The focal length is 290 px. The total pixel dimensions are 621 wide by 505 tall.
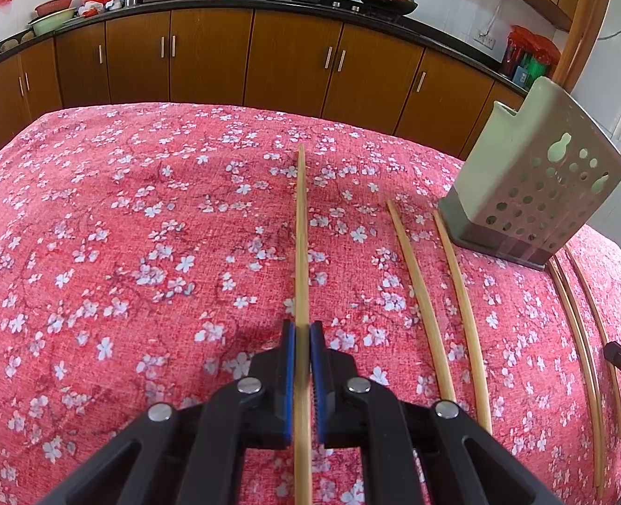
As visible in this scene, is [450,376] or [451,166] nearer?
[450,376]

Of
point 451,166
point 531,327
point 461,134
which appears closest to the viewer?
point 531,327

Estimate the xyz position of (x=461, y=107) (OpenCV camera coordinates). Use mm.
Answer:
(760, -730, 1158)

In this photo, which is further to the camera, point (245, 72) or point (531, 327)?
point (245, 72)

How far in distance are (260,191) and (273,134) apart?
0.086 metres

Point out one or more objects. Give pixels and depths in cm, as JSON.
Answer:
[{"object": "red floral tablecloth", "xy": [114, 260], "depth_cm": 12.7}, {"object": "grey-green perforated utensil holder", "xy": [529, 181], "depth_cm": 14.8}, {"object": "bamboo chopstick", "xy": [301, 237], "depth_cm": 16.5}]

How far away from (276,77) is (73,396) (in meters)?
1.333

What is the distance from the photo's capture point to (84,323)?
101 mm

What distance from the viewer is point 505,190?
159 mm

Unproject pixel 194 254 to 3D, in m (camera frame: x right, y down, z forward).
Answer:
(-0.061, 0.001, 0.142)

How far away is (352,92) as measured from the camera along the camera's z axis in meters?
1.163

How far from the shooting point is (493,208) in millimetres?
173

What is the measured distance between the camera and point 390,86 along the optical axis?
3.692 ft

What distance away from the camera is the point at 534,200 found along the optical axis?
0.521 ft

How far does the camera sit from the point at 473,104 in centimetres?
113.5

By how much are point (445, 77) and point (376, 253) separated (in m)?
1.347

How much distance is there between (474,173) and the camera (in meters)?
0.183

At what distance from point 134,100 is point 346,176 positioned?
4.837ft
